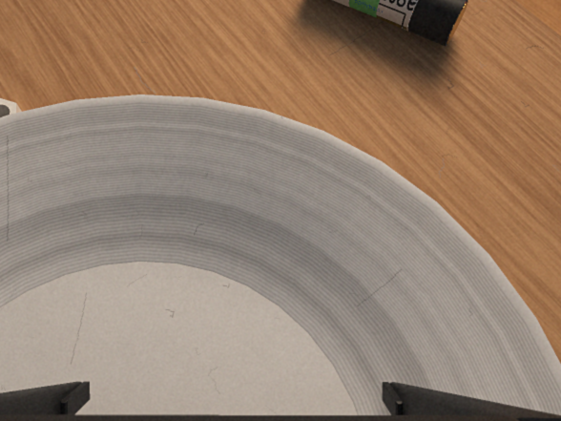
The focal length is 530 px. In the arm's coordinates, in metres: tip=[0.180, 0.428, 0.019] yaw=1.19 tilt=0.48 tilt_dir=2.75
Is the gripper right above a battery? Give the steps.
Battery: pixel (394, 1)
Spot straight below the gripper: (237, 394)
Gap right in the image ~ 0.057 m
Gap up in the image ~ 0.147 m
Image right, in the arm's axes = (cos(yaw), sin(yaw)) = (cos(1.19), sin(1.19)) = (0.372, 0.928)
Image up, in the arm's axes = (-sin(yaw), cos(yaw)) = (-0.928, 0.372)
Move = gap right * image right + gap up * image up = 0.057 * (0.372, 0.928) + 0.147 * (-0.928, 0.372) = (-0.115, 0.108) m
Target = tip + move = (0.180, 0.428) + (-0.115, 0.108) = (0.065, 0.536) m
Length of the move = sqrt((-0.115)**2 + 0.108**2) = 0.158 m
Lined up (within 0.02 m)? 0.158 >= 0.02, so no
